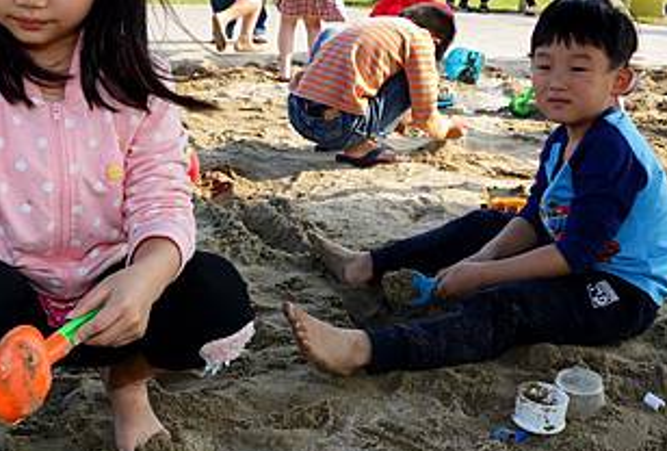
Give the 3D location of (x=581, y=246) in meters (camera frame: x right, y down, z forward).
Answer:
(0.55, 0.05, 2.39)

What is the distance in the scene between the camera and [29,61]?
5.91 feet

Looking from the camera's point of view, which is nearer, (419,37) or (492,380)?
(492,380)

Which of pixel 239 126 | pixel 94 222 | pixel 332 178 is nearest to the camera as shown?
pixel 94 222

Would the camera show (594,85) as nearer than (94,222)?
No

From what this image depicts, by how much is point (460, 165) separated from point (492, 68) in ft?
9.29

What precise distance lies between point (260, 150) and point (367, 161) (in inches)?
20.2

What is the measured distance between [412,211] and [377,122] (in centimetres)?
65

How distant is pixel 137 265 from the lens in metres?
1.74

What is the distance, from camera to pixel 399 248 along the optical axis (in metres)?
2.87

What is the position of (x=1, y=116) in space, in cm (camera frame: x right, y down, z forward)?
(-57, -19, 179)

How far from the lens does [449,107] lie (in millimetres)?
5436

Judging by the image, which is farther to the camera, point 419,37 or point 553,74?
point 419,37

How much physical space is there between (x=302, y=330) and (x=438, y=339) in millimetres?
308

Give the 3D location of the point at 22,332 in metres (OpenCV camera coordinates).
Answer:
(-0.47, 0.16, 1.58)

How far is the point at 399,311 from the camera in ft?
8.91

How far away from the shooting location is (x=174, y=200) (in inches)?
73.6

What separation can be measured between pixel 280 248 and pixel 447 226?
1.78 ft

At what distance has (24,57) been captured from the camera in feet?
5.90

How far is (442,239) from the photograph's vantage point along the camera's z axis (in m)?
2.88

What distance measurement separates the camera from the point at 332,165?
4.18m

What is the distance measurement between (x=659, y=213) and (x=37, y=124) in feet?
4.72

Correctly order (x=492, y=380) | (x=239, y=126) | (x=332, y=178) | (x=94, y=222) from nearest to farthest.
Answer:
(x=94, y=222), (x=492, y=380), (x=332, y=178), (x=239, y=126)
